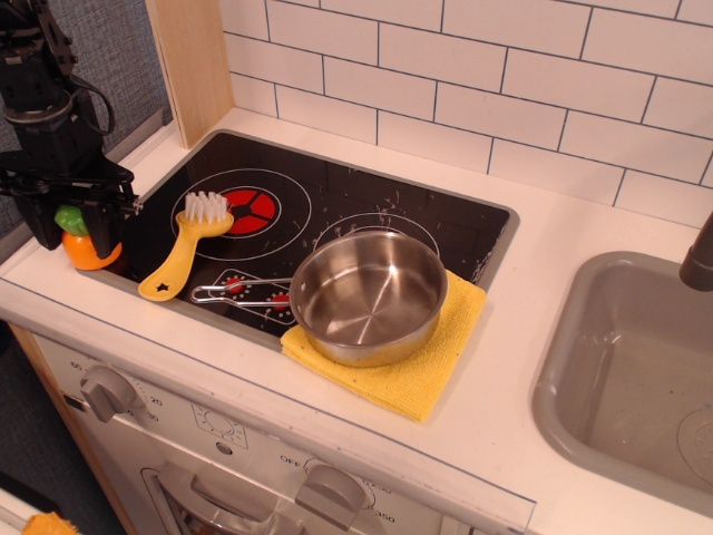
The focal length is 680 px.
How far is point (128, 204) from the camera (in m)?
0.440
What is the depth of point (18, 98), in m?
0.393
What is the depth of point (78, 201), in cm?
44.9
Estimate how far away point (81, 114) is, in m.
0.432
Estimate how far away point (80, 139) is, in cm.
43.5
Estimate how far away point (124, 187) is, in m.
0.435
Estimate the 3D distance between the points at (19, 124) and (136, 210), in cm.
8.6
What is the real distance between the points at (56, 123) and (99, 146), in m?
0.048
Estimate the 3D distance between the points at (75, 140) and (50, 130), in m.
0.024
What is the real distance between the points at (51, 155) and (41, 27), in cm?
8.0
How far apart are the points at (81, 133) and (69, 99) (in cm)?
2.8
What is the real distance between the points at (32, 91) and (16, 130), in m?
0.033
